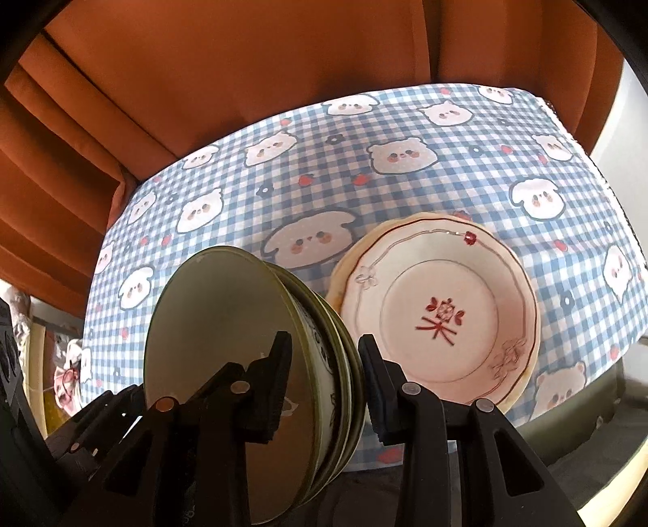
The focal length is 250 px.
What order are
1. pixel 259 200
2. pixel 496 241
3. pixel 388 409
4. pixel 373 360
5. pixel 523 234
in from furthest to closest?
pixel 259 200, pixel 523 234, pixel 496 241, pixel 373 360, pixel 388 409

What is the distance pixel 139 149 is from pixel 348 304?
1.890 ft

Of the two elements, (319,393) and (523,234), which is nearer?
(319,393)

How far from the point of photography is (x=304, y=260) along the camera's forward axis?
0.957 feet

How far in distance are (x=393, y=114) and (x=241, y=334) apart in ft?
1.44

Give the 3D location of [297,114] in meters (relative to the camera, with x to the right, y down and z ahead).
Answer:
(-0.050, -0.327, 0.420)

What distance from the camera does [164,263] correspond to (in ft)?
1.17

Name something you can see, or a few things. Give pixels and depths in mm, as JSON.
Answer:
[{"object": "red motif", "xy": [442, 312], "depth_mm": 207}, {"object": "yellowish plate", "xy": [521, 383], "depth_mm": 144}]

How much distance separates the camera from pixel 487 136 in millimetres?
304

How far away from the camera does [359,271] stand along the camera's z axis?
214mm

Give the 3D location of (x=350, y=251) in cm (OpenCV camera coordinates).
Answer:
(2.7, -2.6, 24.0)

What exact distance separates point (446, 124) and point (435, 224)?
0.893 ft

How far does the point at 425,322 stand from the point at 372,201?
0.17 m

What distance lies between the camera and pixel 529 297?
6.46 inches

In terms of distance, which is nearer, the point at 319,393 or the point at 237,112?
the point at 319,393

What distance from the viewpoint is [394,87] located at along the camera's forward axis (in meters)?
0.39

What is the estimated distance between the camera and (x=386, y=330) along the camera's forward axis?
0.21m

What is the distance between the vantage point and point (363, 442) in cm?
20.1
